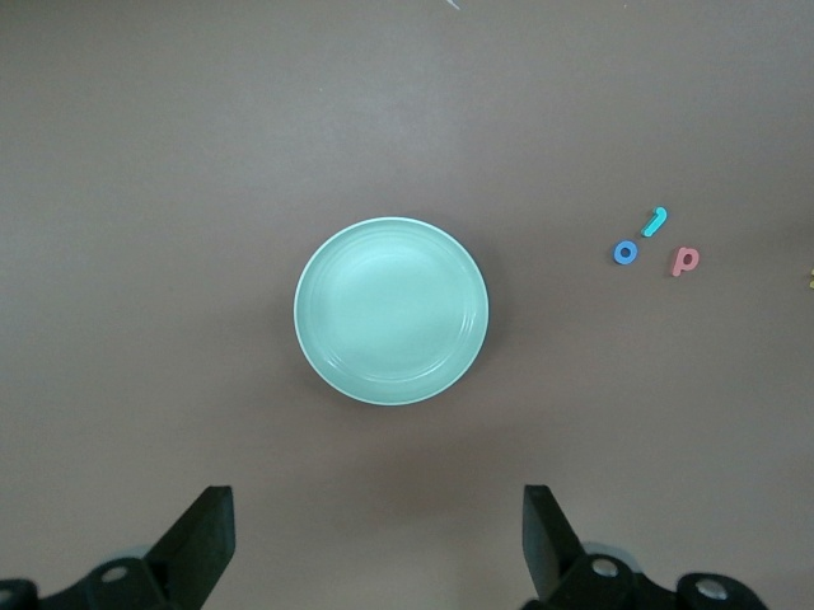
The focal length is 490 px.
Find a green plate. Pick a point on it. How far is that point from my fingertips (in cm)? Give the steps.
Where the fingertips would meet: at (380, 496), depth ≈ 16.4 cm
Green plate: at (391, 301), depth ≈ 52.1 cm
Forward = object depth - fingertip depth = 52.1 - 16.4 = 35.7 cm
Right of the fingertips ≈ -1.1 cm
Down from the fingertips ≈ -7.1 cm
Distance = √(forward² + right² + down²) = √(35.7² + (-1.1)² + (-7.1)²) = 36.4 cm
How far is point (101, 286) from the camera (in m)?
0.504
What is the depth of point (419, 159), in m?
0.493
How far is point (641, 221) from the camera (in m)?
0.520
